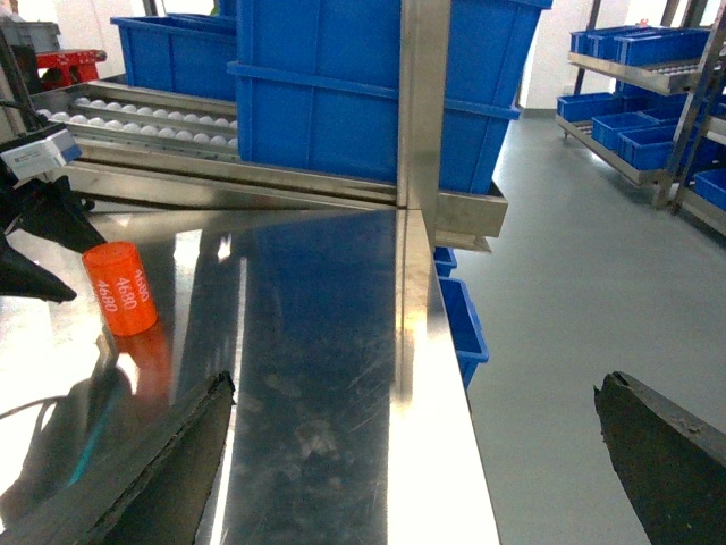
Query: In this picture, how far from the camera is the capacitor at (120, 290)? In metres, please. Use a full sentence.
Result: From the lens, the capacitor at (120, 290) is about 0.420m away.
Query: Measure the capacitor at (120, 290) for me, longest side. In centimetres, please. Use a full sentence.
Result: Based on the photo, the length of the capacitor at (120, 290) is estimated at 9.2cm.
